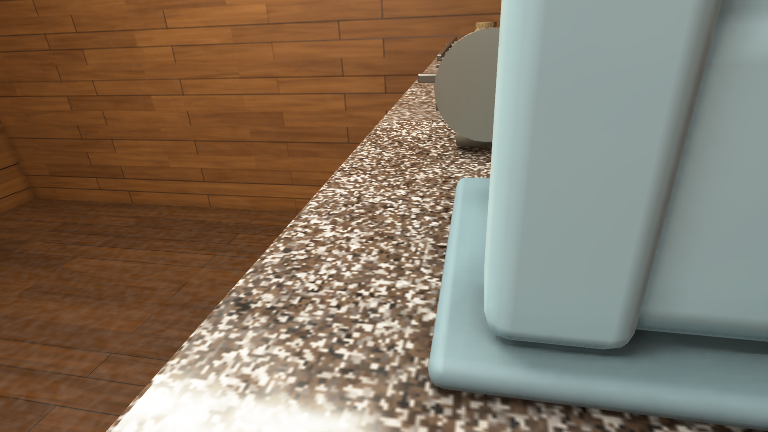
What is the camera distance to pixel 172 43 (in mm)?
2394

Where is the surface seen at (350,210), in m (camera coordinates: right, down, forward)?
(-0.036, -0.006, 0.470)

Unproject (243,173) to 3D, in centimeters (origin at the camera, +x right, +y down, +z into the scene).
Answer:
(-86.7, -26.2, 266.6)

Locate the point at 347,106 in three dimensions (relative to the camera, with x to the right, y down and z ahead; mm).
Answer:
(-198, -594, 2345)

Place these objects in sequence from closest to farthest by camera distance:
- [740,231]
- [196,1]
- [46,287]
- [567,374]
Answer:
[740,231]
[567,374]
[46,287]
[196,1]

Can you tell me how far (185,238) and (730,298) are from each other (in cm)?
258.7

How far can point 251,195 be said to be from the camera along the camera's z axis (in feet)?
8.938

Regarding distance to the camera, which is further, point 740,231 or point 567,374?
point 567,374

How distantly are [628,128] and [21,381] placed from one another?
2.021m

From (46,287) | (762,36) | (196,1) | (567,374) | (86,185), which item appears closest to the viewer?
(762,36)

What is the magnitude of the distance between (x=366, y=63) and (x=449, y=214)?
1947 millimetres

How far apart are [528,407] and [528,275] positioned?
0.074 meters

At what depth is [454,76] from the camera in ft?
1.419

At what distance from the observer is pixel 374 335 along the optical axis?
0.289 meters

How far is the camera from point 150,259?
7.394ft

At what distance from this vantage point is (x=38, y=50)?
258.7 cm

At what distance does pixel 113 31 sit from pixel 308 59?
1.158 m

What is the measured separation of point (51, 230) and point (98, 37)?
46.65 inches

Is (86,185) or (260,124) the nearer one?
(260,124)

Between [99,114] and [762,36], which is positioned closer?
[762,36]

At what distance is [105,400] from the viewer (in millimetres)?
1429

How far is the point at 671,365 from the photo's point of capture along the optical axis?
22.8 cm

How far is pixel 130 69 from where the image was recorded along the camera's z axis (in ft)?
8.256
